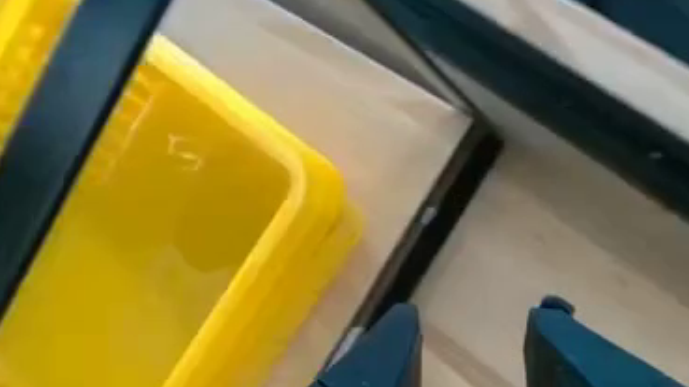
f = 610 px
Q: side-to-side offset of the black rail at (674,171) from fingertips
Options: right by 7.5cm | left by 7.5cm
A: right by 7.5cm
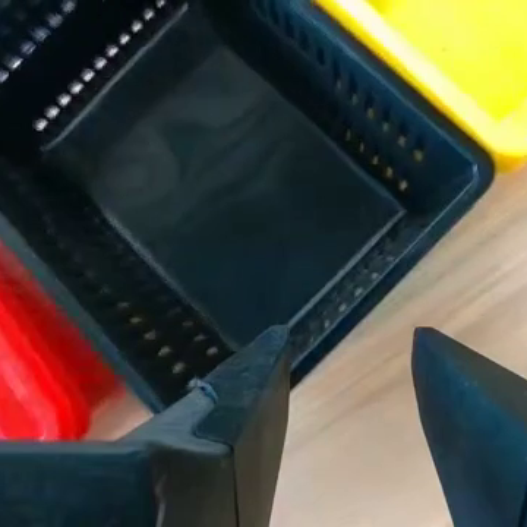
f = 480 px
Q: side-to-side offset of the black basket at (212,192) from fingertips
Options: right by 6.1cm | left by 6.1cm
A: left by 6.1cm
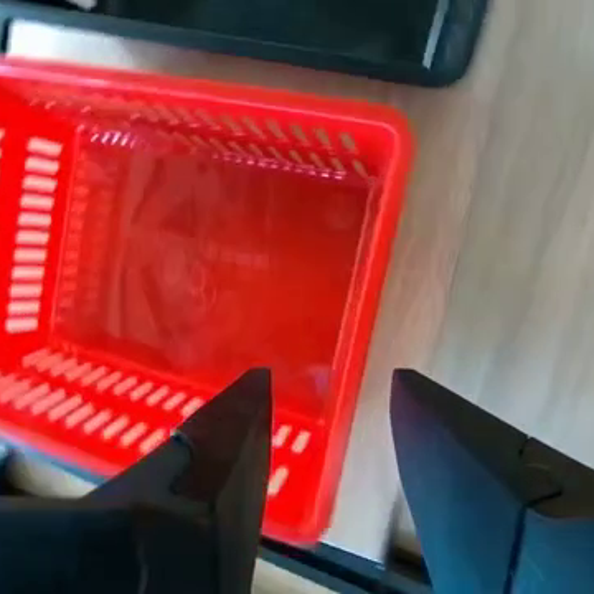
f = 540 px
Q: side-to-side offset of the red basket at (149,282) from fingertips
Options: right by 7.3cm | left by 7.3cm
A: left by 7.3cm
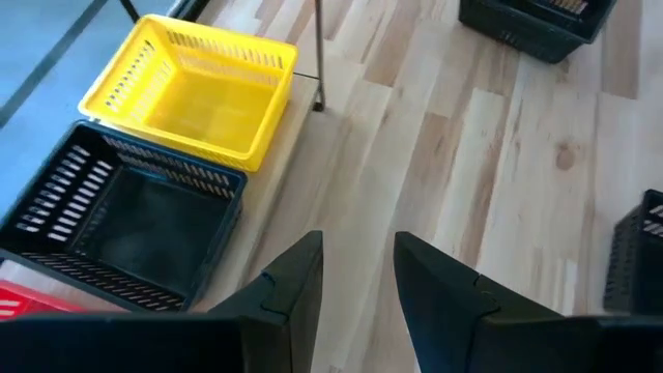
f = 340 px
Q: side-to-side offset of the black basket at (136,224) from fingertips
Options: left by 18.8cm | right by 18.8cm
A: left by 18.8cm
